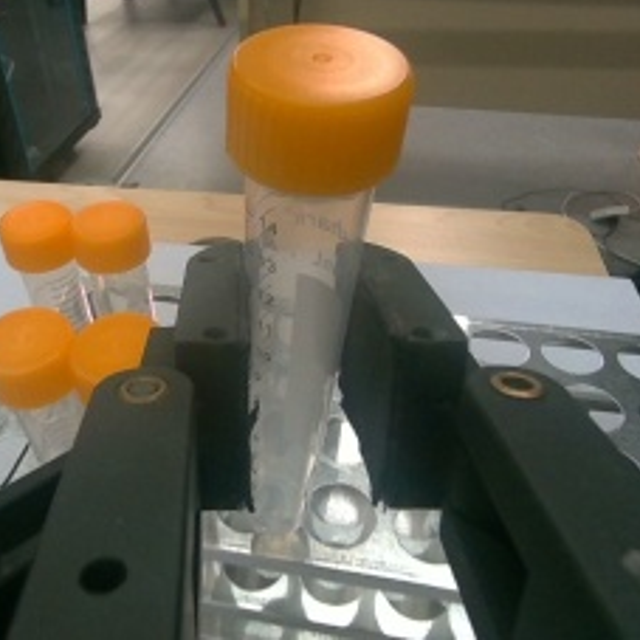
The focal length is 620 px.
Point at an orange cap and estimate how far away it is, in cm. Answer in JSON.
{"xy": [23, 345], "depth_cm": 12.8}
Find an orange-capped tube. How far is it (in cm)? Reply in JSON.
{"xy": [111, 238], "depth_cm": 16.3}
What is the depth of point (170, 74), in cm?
262.0
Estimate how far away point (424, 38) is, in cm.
133.9
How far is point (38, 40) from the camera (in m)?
1.638
